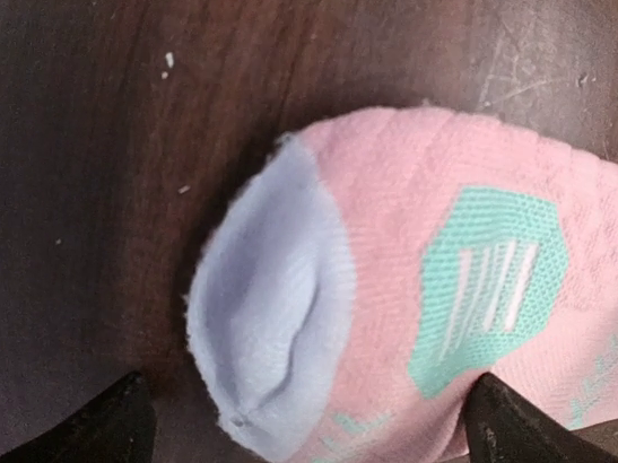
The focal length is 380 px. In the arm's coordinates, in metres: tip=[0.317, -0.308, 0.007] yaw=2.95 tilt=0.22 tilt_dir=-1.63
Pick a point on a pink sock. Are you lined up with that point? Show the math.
Pink sock: at (411, 253)
Where the gripper would land: (311, 400)
Offset right in the picture ≈ 0.018 m
Offset up in the picture ≈ 0.047 m
Picture right, in the arm's axes = (cos(yaw), sin(yaw)) = (cos(2.95), sin(2.95)) = (-0.982, 0.190)
Picture up, in the arm's axes = (-sin(yaw), cos(yaw)) = (-0.190, -0.982)
Move = offset right × picture right + offset up × picture up = 0.018 × (-0.982, 0.190) + 0.047 × (-0.190, -0.982) = (-0.027, -0.043) m
New position = tip + move = (0.317, -0.308) + (-0.027, -0.043) = (0.290, -0.351) m
Length of the move = √((-0.027)² + (-0.043)²) = 0.051 m
Lined up (within 0.02 m)? 0.051 ≥ 0.02, so no
